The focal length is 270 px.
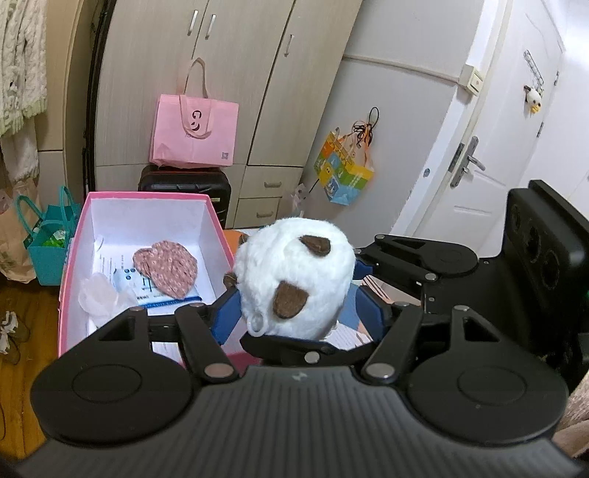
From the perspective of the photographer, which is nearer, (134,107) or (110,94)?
(110,94)

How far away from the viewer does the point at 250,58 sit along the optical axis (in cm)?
95.7

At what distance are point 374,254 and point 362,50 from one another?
1271 millimetres

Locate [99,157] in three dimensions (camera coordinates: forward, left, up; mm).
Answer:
(857, 784, 277)

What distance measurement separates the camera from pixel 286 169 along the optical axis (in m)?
1.424

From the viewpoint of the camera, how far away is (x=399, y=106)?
94.6 centimetres

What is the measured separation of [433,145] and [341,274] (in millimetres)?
877

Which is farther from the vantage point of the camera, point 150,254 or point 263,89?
point 263,89

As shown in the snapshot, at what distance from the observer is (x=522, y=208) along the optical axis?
0.374 feet

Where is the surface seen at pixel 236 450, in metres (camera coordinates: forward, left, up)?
(0.035, 0.010, -0.038)

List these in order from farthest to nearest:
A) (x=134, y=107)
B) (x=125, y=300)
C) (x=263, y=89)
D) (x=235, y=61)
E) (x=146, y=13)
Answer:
(x=263, y=89) > (x=235, y=61) > (x=134, y=107) > (x=146, y=13) > (x=125, y=300)

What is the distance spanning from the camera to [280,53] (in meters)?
1.006

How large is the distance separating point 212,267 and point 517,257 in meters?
0.387

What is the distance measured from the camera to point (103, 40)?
493 millimetres

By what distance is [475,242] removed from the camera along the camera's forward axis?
4.574 feet

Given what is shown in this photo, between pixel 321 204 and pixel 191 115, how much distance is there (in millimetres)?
765

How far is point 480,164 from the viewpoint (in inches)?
34.49
